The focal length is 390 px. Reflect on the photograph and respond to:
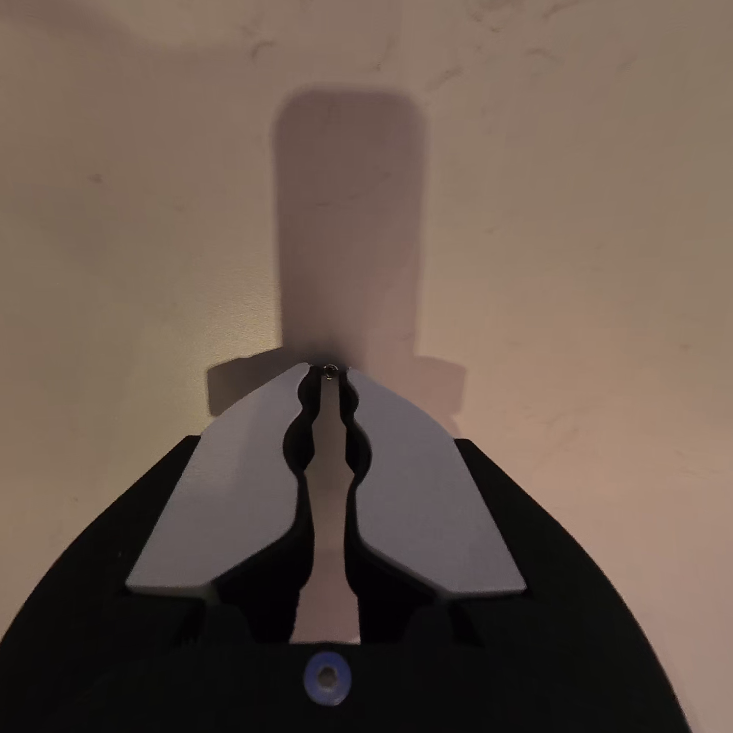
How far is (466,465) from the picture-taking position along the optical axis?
3.44 inches

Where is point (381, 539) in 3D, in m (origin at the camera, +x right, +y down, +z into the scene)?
(0.003, 0.031, 0.068)

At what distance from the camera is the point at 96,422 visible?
0.433 ft

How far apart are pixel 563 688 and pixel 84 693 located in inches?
2.36

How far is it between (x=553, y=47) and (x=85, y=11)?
13.8 cm

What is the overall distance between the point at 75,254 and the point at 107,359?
3.5 centimetres

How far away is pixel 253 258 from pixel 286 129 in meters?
0.040

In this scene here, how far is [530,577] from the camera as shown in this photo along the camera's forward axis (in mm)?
64

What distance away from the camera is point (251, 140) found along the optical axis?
0.417 ft

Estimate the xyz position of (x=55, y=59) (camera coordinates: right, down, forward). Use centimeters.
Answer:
(-9.0, -8.7, 11.5)

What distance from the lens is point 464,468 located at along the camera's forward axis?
0.283ft

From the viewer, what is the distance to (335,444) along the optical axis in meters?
0.149

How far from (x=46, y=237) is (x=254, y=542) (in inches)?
4.81

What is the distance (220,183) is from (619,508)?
0.199 m

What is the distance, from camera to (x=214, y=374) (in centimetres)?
13.7

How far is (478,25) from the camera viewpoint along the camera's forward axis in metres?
0.133

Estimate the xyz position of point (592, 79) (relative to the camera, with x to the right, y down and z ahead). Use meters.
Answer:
(0.070, -0.089, 0.142)

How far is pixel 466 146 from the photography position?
13.9 cm
